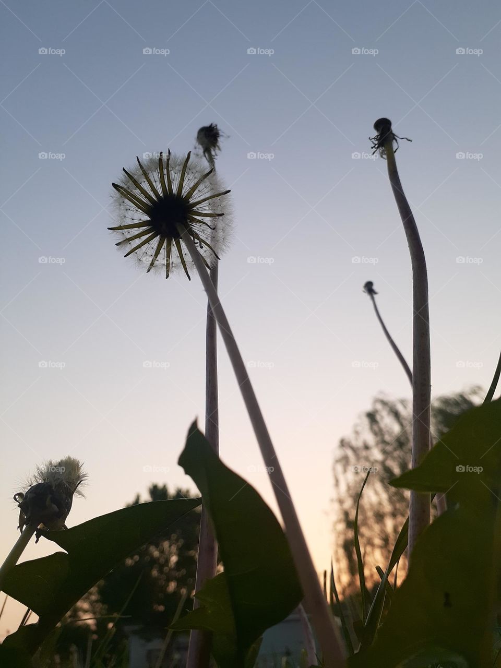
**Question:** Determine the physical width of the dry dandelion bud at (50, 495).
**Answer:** 1.6 cm

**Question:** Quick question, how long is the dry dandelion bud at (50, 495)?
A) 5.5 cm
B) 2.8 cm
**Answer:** B)

